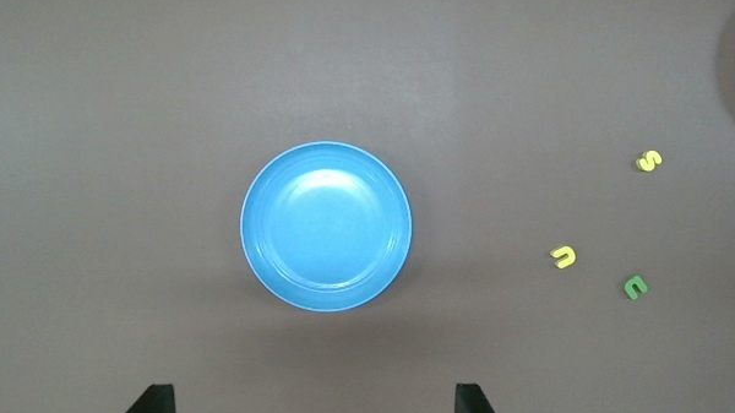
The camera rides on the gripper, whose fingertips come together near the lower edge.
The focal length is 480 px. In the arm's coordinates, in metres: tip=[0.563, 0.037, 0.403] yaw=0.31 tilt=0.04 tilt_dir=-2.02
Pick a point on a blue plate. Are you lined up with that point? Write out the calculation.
Blue plate: at (325, 222)
Where the gripper would land: (347, 227)
Gap right in the picture: about -0.026 m
Gap up in the picture: about 0.006 m
Picture right, in the arm's axes = (cos(yaw), sin(yaw)) = (cos(0.31), sin(0.31)) = (0.952, 0.305)
Picture up, in the arm's axes = (-sin(yaw), cos(yaw)) = (-0.305, 0.952)
Move = gap right * picture right + gap up * picture up = -0.026 * (0.952, 0.305) + 0.006 * (-0.305, 0.952) = (-0.027, -0.002) m
Target = tip + move = (0.563, 0.037) + (-0.027, -0.002) = (0.536, 0.035) m
Distance to move = sqrt((-0.027)^2 + (-0.002)^2) = 0.027 m
Lined up (within 0.02 m)? 0.027 >= 0.02, so no
